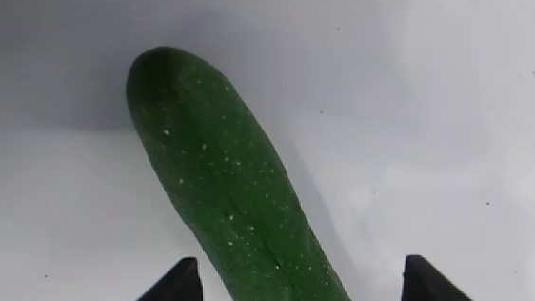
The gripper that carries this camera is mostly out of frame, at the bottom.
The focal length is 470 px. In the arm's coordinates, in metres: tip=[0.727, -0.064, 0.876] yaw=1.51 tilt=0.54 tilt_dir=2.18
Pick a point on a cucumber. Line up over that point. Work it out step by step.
Cucumber: at (215, 162)
Where the gripper would land: (240, 250)
Offset right in the image: about -0.008 m
Offset up in the image: about 0.031 m
Image right, in the arm's axes = (cos(yaw), sin(yaw)) = (cos(1.51), sin(1.51)) = (0.061, 0.998)
Image up, in the arm's axes = (-sin(yaw), cos(yaw)) = (-0.998, 0.061)
Move = offset right * image right + offset up * image up = -0.008 * (0.061, 0.998) + 0.031 * (-0.998, 0.061) = (-0.031, -0.006) m
Goal = tip + move = (0.727, -0.064) + (-0.031, -0.006) = (0.696, -0.070) m
Distance to move = sqrt((-0.031)^2 + (-0.006)^2) = 0.032 m
Lined up before moving (within 0.02 m)? 0.032 >= 0.02, so no
